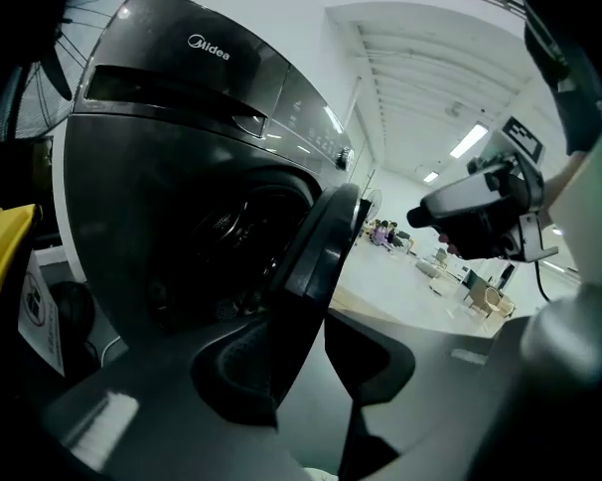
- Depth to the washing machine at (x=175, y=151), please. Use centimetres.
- The camera is 10.2 centimetres from the washing machine at (x=175, y=151).
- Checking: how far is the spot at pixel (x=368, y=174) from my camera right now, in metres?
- 4.516 metres, roughly.
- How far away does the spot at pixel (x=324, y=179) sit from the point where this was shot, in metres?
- The depth is 0.330 metres.
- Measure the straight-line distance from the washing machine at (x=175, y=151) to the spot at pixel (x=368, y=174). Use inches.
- Best guess: 214.2 inches.
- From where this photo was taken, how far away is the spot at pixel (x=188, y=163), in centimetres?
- Maybe 11.7 centimetres.
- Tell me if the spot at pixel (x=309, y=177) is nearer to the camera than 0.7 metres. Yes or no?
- Yes.
